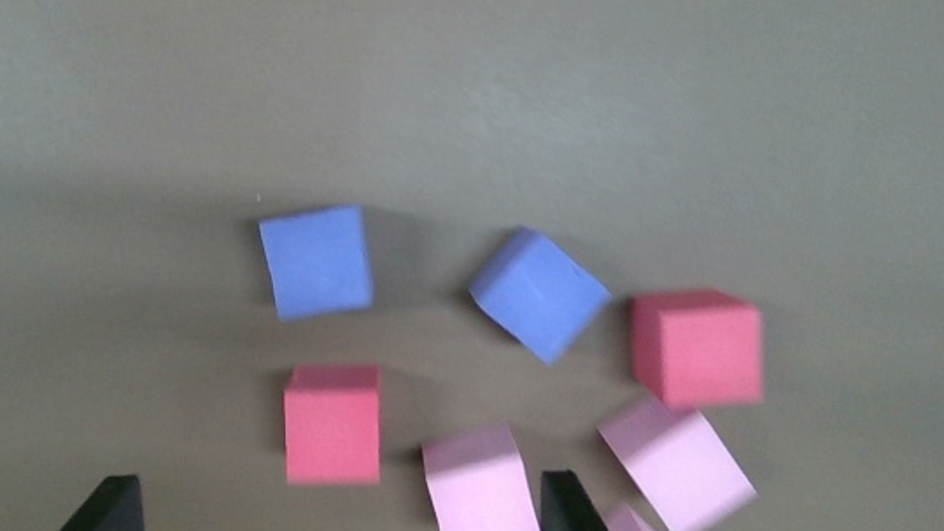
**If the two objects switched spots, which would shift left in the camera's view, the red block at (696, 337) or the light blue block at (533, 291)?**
The red block

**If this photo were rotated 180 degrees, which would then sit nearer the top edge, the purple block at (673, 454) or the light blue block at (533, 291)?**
The purple block

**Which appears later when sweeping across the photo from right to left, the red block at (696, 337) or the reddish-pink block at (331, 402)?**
The reddish-pink block

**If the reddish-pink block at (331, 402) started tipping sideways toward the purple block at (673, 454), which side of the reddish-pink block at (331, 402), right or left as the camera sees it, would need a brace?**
Right

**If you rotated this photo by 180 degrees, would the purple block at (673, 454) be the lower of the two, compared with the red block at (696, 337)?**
No

